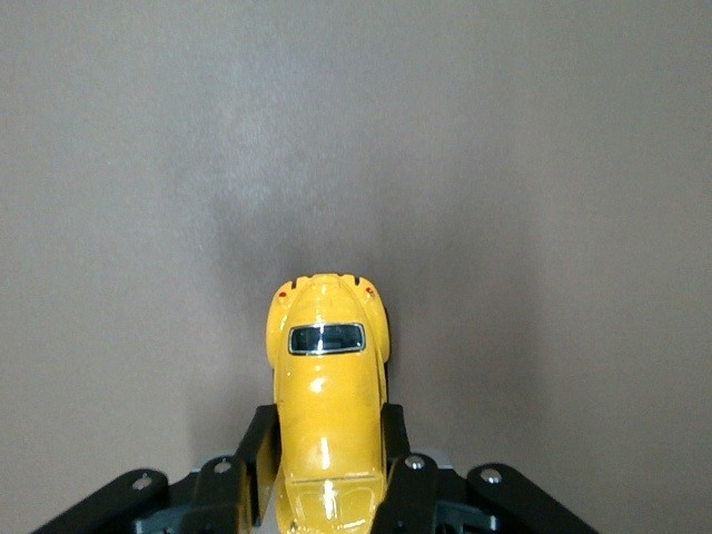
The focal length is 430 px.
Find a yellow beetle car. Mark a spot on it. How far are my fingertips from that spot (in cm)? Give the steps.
Where the fingertips would meet: at (330, 425), depth ≈ 16.4 cm
Yellow beetle car: at (327, 323), depth ≈ 15.4 cm
Ahead = object depth − fingertip depth = 15.4 − 16.4 = -1.0 cm
Right of the fingertips ≈ 0.0 cm
Down from the fingertips ≈ -4.0 cm
Total distance = √(ahead² + right² + down²) = √((-1.0)² + 0.0² + (-4.0)²) = 4.1 cm
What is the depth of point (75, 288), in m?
0.174
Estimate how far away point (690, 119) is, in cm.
18.6
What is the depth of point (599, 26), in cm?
18.1
